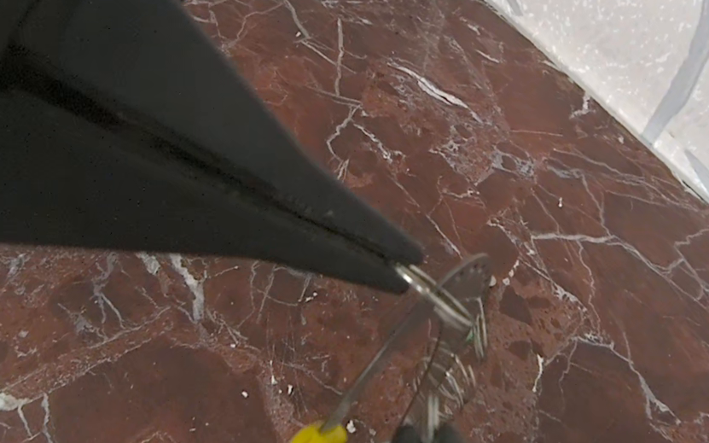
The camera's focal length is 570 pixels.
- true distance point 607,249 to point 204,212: 17.9 in.
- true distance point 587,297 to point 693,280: 4.3 in.
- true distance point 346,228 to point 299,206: 0.4 in.
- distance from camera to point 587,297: 17.7 in.
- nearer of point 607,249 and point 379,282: Point 379,282.
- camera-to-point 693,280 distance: 18.7 in.
